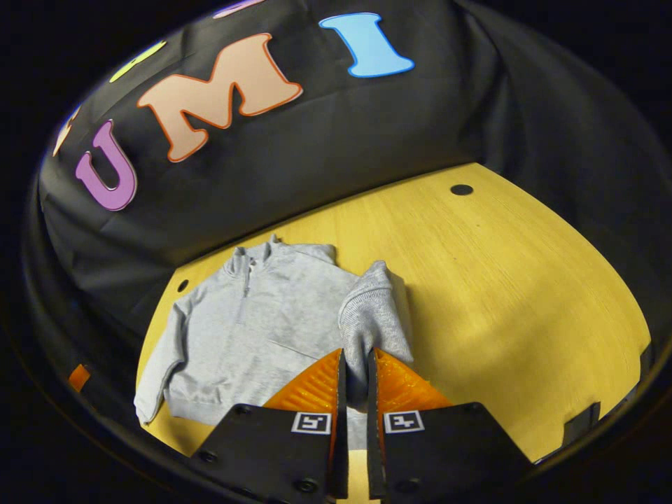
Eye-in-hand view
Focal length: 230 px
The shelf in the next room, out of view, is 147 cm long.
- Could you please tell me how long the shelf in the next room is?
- The shelf in the next room is 147 cm long.
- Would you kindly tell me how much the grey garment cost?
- I'm sorry, but I can't tell its price from the photo.
- What is the Euclidean distance between the sweatshirt located at <283, 304> and the spot at <471, 165>?
- Approximately 65.7 centimetres
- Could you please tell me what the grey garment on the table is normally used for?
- Keeping the upper body warm
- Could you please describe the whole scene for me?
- A gripper with orange fingers is pinching part of a grey pullover that lies on a light wooden table. Behind the table hangs black fabric decorated with large colourful letters, including a purple U, an orange M and a blue I.
